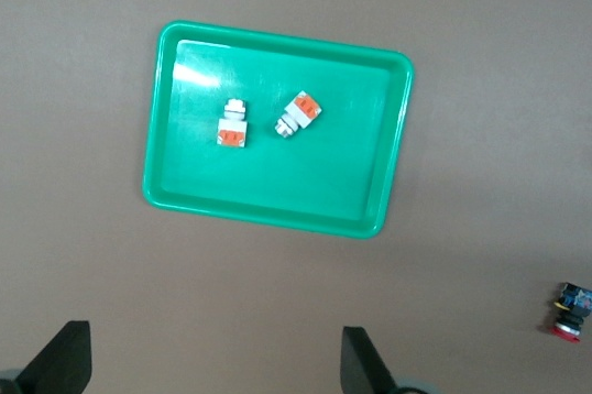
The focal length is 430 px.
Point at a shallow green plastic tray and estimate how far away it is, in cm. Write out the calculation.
Location: (321, 179)
Edge pixels: (151, 111), (397, 148)
Size in pixels = √((397 - 151)² + (148 - 111)²) = 249 px
Actual size ≈ 33.4 cm
Depth = focal length · actual size / size in pixels = 430 · 33.4 / 249 = 57.7 cm
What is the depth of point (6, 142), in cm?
60.8
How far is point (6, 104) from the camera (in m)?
0.598
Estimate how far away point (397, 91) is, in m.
0.564
